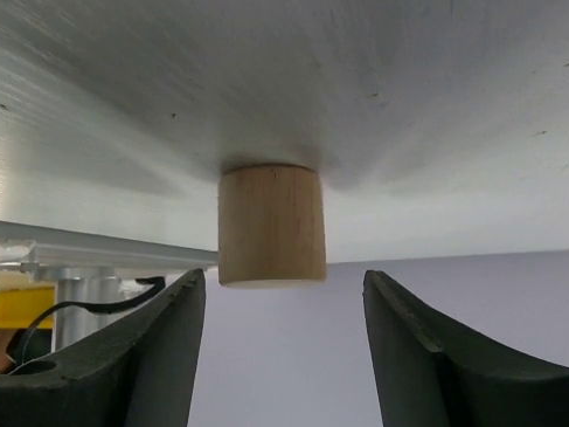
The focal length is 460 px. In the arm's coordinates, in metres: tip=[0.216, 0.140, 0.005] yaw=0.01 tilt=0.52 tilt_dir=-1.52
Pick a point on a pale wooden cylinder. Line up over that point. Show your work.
Pale wooden cylinder: pixel (271, 222)
Where the gripper would land: (286, 195)
Error right in the picture ≈ -0.003 m
Error up in the picture ≈ 0.038 m (measured parallel to the ground, though from here the point appears below the landing spot)
Picture right, in the arm's axes = (cos(yaw), sin(yaw)) = (cos(0.01), sin(0.01)) = (1.000, 0.010)
Picture up, in the arm's axes = (-sin(yaw), cos(yaw)) = (-0.010, 1.000)
Move = error right × picture right + error up × picture up = -0.003 × (1.000, 0.010) + 0.038 × (-0.010, 1.000) = (-0.003, 0.038) m
Target = tip + move = (0.216, 0.140) + (-0.003, 0.038) = (0.213, 0.178) m
Distance to move = √((-0.003)² + 0.038²) = 0.038 m
Lined up before the move (within 0.02 m)? 0.038 ≥ 0.02, so no
